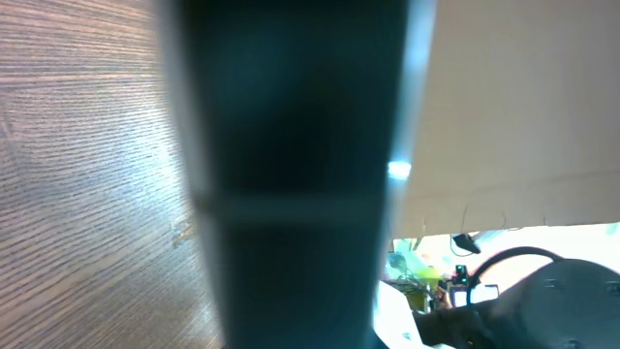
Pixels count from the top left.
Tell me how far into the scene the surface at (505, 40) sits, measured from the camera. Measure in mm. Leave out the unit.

795

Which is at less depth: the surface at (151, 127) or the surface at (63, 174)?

surface at (63, 174)

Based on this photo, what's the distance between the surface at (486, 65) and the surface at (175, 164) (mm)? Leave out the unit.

865

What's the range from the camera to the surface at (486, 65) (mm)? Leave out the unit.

818

